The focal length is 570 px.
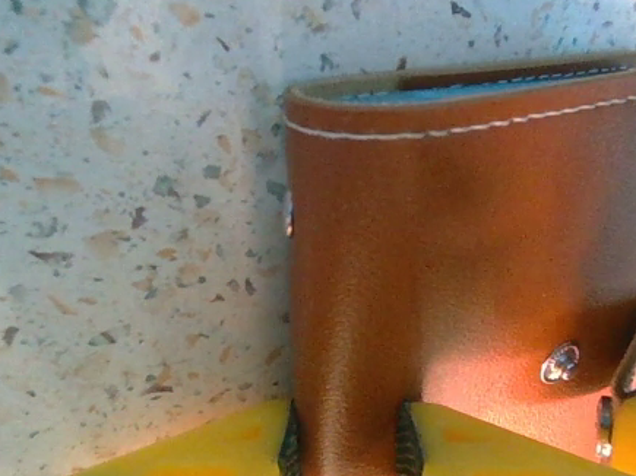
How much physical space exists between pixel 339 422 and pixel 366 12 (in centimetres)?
5.6

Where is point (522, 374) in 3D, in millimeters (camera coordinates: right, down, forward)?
(35, 23, 96)

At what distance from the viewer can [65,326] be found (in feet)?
0.236

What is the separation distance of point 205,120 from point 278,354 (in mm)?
40

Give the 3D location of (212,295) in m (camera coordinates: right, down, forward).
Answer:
(-0.015, 0.008, 0.080)

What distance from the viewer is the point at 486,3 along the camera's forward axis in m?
0.082

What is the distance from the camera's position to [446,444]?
7.3cm

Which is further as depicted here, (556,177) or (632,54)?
(632,54)

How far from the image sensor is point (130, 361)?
0.257ft

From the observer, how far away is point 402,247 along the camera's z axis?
69 mm

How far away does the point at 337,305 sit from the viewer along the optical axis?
0.234 ft

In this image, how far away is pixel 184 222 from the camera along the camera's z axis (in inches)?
2.90

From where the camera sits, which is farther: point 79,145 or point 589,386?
point 589,386

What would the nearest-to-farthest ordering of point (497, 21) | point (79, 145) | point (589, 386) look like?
point (79, 145)
point (497, 21)
point (589, 386)

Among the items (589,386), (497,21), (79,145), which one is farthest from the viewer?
(589,386)

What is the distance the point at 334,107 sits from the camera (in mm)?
60

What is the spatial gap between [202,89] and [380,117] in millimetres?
22

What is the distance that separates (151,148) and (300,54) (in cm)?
2.2

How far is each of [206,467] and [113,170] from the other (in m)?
0.037

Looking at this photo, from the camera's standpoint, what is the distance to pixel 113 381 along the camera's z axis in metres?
0.078

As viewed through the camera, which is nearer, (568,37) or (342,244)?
(342,244)

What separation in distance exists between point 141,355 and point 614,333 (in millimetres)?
84

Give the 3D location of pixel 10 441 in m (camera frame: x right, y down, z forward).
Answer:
(-0.039, 0.026, 0.075)
